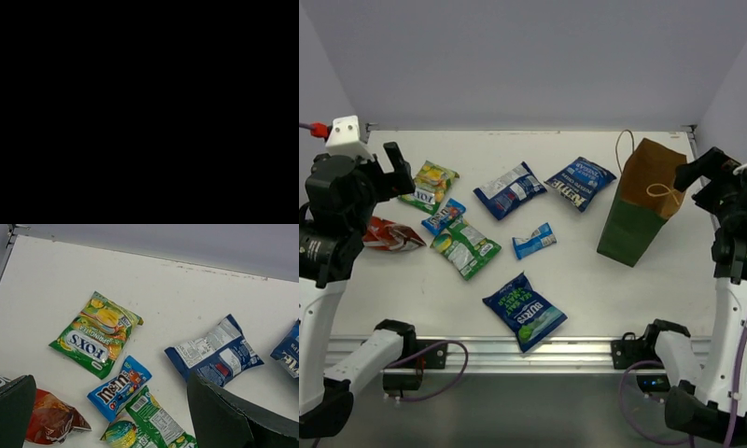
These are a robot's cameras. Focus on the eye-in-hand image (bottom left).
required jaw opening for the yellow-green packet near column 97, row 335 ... 12 cm
